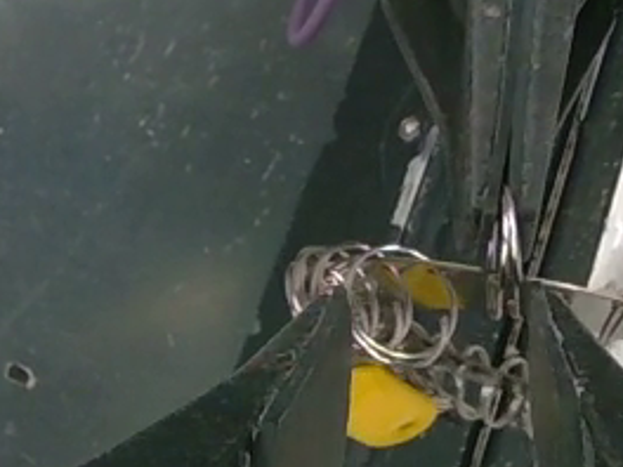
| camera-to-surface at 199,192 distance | 503 mm |
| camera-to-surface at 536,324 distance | 129 mm |
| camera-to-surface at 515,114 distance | 143 mm |
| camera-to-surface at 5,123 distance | 617 mm |
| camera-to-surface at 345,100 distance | 474 mm |
